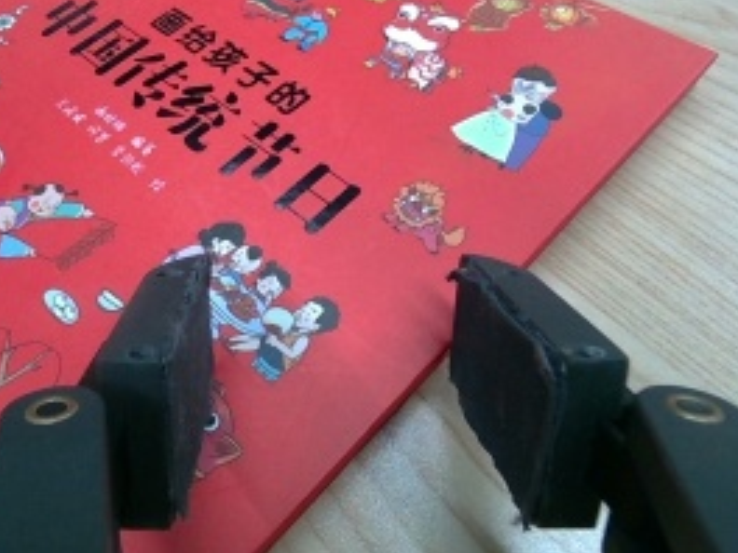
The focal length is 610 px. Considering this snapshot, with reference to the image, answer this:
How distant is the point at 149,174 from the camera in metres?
0.12

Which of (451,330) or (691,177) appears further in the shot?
(691,177)

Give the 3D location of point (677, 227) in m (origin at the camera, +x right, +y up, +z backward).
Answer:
(0.063, 0.010, -0.136)

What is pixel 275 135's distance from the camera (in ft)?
0.42

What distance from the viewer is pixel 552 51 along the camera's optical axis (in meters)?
0.14

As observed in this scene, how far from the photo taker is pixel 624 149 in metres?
0.13

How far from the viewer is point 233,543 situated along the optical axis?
0.08 metres

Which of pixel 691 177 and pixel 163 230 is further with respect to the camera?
pixel 691 177

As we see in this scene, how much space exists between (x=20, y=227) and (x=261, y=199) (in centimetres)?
4.8

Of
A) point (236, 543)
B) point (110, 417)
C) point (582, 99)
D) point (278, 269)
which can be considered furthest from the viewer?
point (582, 99)

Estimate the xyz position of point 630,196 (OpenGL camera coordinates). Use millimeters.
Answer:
(55, 17, -139)

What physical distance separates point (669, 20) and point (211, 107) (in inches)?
4.79

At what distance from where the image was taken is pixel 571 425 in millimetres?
68

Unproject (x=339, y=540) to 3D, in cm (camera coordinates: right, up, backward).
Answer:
(-0.5, -4.4, -10.3)

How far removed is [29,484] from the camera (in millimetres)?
49

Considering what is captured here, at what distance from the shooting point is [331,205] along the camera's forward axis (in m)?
0.12

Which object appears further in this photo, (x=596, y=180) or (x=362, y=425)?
(x=596, y=180)

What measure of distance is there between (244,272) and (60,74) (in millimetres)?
85

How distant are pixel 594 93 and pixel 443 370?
0.07 metres

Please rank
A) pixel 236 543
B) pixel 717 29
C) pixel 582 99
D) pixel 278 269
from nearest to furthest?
pixel 236 543, pixel 278 269, pixel 582 99, pixel 717 29

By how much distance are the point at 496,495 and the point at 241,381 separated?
0.157 ft

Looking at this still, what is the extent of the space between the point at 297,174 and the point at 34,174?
5.7cm

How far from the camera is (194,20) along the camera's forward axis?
0.15 metres
